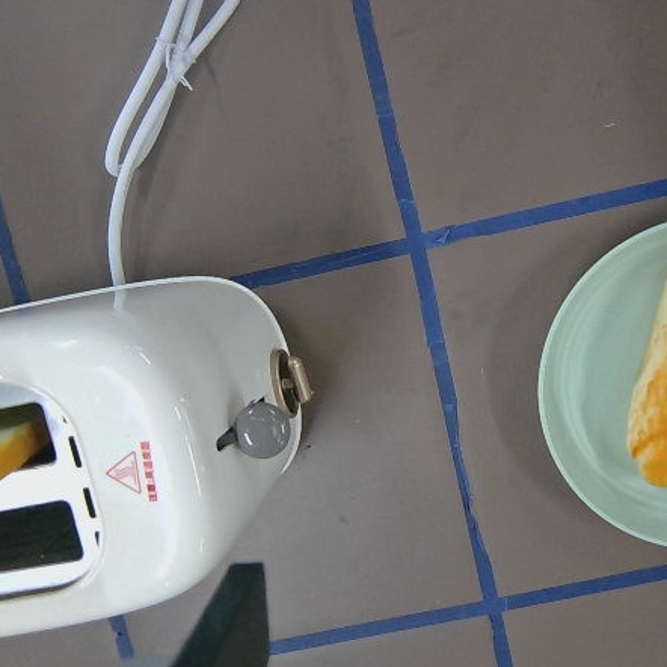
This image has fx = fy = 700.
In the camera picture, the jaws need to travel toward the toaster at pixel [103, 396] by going up.
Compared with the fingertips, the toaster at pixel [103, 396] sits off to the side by 13.7 cm left.
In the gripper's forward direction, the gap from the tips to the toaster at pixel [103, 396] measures 11.6 cm.
